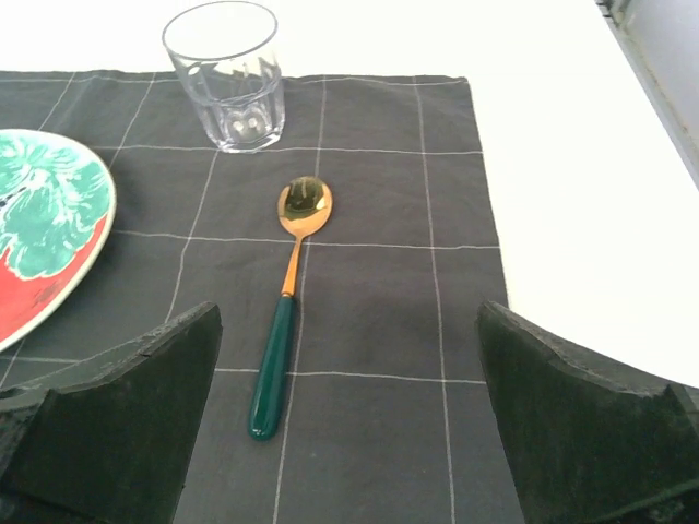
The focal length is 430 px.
* **the plate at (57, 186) lateral offset from the fingertips (meters; count right as positive):** -0.223
* **the green handle left-right relation to gripper:** left
* **lateral move to align with the spoon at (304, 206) (meters; use signs: + is right):** -0.032
* **the dark grey checked cloth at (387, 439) sideways distance from gripper (meters; positive means right):** 0.020
